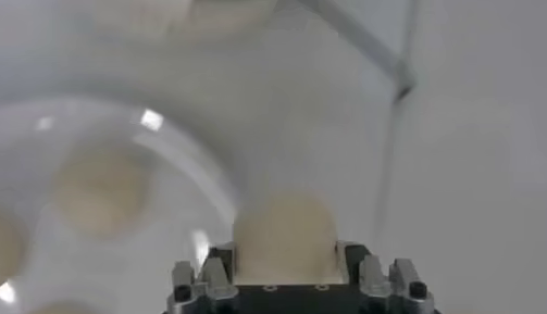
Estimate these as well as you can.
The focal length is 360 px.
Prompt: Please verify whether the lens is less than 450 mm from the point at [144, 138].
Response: yes

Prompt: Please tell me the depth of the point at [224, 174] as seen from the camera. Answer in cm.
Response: roughly 38.4 cm

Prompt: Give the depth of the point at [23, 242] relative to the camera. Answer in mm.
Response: roughly 316 mm

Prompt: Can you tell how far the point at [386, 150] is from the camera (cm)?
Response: roughly 46.7 cm

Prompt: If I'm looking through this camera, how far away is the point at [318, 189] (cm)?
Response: roughly 42.9 cm

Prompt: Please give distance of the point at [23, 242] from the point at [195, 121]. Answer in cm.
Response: roughly 19.2 cm

